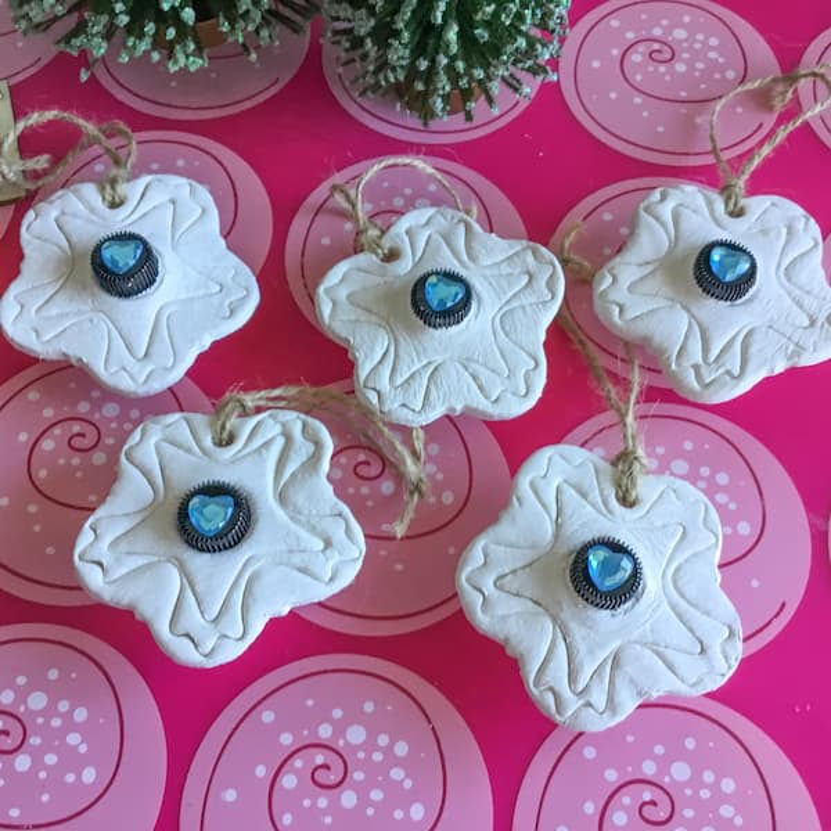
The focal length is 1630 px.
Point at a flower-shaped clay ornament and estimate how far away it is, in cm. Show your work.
Position in the image: (219, 531)
Edges: (81, 581), (330, 489)
Span in pixels = √((330 − 81)² + (581 − 489)²) = 265 px
Physical span ≈ 6.4 cm
Distance from the camera = focal length × physical span / span in pixels = 1630 × 6.4 / 265 = 39.4 cm
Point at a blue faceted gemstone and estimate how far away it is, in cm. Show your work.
Position in the image: (608, 567)
Edges: (587, 556), (628, 578)
Span in pixels = √((628 − 587)² + (578 − 556)²) = 47 px
Physical span ≈ 1.1 cm
Distance from the camera = focal length × physical span / span in pixels = 1630 × 1.1 / 47 = 38.1 cm
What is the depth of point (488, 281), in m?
0.428
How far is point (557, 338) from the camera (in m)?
0.443
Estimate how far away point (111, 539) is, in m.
0.395
